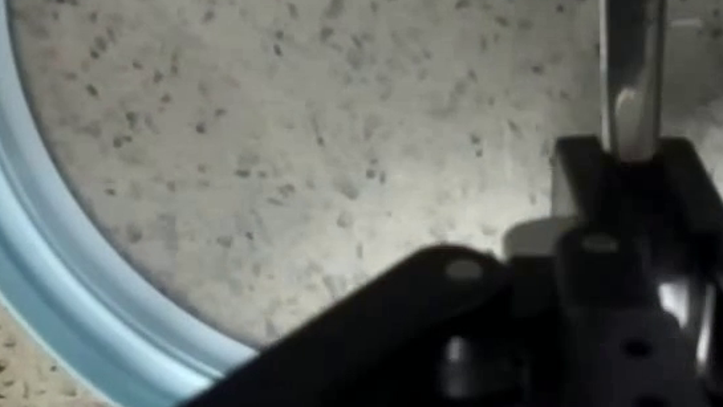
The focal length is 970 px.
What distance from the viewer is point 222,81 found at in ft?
0.633

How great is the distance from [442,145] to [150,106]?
58mm

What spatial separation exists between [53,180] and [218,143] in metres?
0.034

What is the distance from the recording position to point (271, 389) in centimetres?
10.3

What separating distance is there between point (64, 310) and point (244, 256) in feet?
0.121

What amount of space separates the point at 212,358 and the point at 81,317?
0.089 feet

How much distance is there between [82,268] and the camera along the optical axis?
0.668ft

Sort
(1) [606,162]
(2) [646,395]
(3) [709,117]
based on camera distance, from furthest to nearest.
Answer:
(3) [709,117], (1) [606,162], (2) [646,395]

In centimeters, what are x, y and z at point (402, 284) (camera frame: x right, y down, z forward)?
(0.5, 1.0, 12.0)

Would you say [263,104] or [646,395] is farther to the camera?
[263,104]

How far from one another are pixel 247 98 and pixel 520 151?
2.15 inches

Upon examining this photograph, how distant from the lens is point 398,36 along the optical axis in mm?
186

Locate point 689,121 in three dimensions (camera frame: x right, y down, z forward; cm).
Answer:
(6.3, -1.6, 18.2)

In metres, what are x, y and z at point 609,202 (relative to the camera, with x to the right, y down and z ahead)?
(0.038, 0.000, 0.144)

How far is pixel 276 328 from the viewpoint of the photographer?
0.673 ft

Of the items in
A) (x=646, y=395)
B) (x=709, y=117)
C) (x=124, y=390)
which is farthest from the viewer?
(x=124, y=390)

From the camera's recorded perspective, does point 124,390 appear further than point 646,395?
Yes

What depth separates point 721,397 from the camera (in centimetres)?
13.3

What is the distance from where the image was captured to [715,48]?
177 millimetres

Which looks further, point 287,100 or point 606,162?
point 287,100

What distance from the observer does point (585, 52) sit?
0.181m

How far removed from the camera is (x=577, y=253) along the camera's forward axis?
125mm
